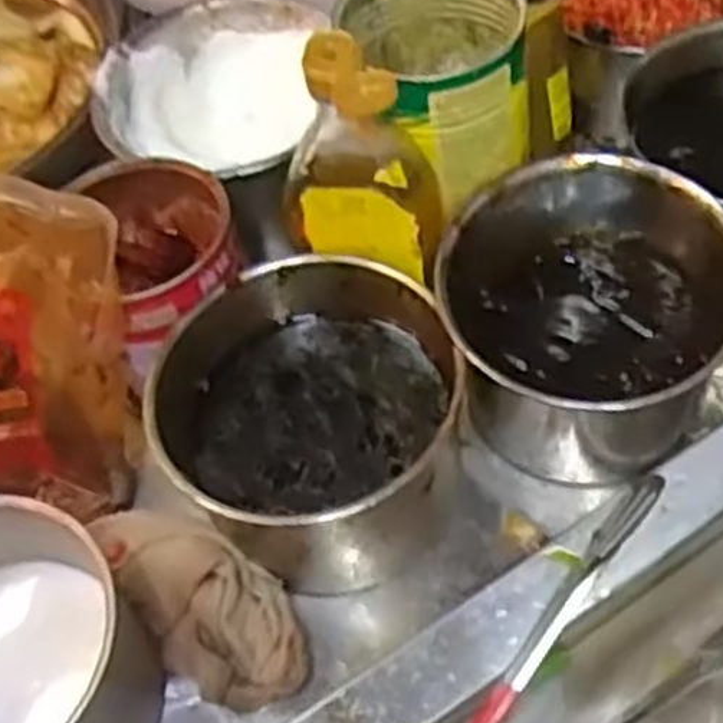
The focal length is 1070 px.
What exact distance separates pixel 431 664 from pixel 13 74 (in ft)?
1.423

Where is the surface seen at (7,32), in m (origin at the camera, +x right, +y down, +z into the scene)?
(-0.222, -0.208, 0.704)

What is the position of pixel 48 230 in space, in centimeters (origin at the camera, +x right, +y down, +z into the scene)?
(-14.3, -6.0, 50.8)

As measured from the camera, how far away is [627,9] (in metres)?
0.644

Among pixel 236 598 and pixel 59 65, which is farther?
pixel 59 65

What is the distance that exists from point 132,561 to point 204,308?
0.133 metres

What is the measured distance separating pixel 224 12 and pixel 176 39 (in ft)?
0.115

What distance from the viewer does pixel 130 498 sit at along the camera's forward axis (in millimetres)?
606

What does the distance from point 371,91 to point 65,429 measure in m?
0.243

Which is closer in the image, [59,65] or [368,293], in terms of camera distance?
[368,293]

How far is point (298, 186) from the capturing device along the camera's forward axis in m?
0.536

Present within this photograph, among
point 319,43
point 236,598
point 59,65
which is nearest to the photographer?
point 319,43

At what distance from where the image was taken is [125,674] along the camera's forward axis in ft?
1.777

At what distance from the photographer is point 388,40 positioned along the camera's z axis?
1.955 ft

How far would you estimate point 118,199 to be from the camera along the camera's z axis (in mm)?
601

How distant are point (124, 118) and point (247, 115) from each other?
7.5 centimetres

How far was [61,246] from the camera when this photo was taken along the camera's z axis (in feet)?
1.676

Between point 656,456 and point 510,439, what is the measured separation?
0.080 meters

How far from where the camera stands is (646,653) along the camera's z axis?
559mm

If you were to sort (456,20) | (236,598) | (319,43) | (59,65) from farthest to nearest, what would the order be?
1. (59,65)
2. (456,20)
3. (236,598)
4. (319,43)

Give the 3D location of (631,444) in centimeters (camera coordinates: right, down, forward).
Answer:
(14.3, 4.4, 55.5)

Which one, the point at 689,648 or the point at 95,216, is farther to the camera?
the point at 689,648

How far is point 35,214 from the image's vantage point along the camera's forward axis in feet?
1.663
